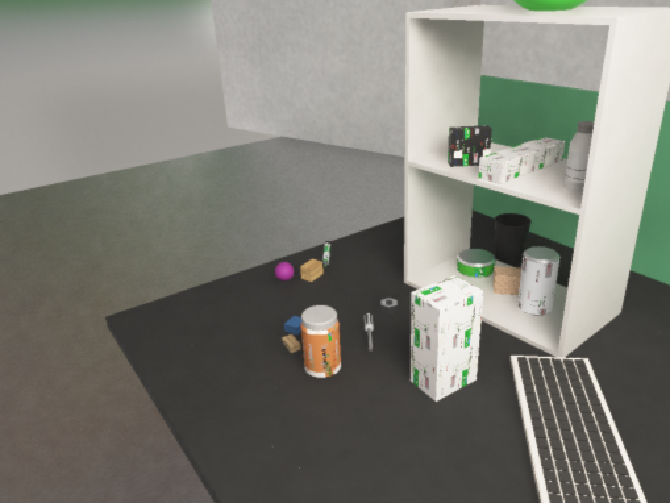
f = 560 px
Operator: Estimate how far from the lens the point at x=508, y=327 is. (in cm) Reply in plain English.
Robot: 104.8 centimetres from the camera.
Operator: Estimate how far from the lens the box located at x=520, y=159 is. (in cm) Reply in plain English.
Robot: 97.8 centimetres from the camera.
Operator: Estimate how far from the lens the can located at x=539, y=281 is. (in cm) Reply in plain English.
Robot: 104.0 centimetres from the camera.
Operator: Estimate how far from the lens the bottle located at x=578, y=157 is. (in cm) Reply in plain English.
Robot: 89.5 centimetres from the camera.
